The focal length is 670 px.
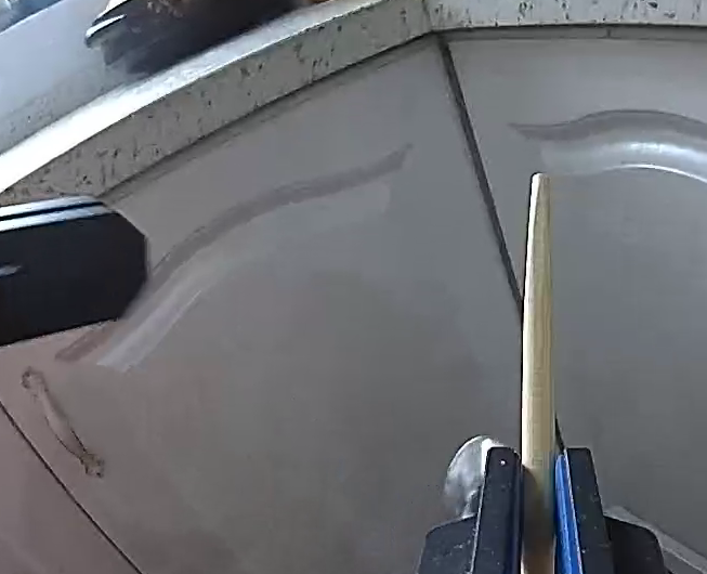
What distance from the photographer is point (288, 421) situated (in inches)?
23.44

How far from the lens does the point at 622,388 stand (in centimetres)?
59.5

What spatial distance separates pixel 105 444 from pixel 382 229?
0.302 meters

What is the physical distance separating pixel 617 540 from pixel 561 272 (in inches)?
20.53

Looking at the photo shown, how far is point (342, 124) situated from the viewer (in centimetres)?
53.8

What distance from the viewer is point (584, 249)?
1.765ft

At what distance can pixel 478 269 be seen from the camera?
652mm

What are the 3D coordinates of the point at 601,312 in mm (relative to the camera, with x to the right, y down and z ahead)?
(219, 23, 563)

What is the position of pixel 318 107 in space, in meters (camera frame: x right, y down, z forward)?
(-0.032, -0.142, 0.522)

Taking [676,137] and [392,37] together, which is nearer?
[676,137]

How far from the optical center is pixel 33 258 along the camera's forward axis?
9.8 centimetres

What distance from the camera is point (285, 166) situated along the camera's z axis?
0.526 meters

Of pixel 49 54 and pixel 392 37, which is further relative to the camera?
pixel 49 54

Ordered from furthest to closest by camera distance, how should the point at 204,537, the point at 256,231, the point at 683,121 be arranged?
the point at 204,537 → the point at 256,231 → the point at 683,121

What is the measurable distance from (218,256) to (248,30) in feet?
1.275

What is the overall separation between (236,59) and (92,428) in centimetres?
30.5

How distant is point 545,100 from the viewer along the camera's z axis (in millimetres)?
479
